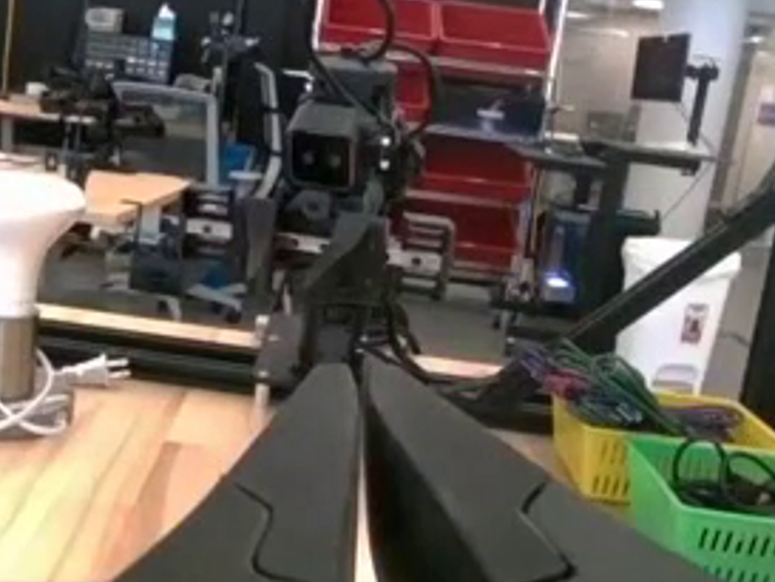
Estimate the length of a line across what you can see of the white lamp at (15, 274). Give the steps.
Real size ~ 16.1 cm
Opposite edges: (15, 171), (15, 398)
Size in the image = 398 - 171 = 227 px
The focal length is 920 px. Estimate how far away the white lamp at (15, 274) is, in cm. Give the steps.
Depth = focal length * real size / size in the image = 920 * 16.1 / 227 = 65.3 cm
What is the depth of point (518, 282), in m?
4.456
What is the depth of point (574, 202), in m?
4.131
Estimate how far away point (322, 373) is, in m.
0.103
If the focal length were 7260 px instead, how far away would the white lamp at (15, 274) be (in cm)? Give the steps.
Depth = focal length * real size / size in the image = 7260 * 16.1 / 227 = 514.9 cm
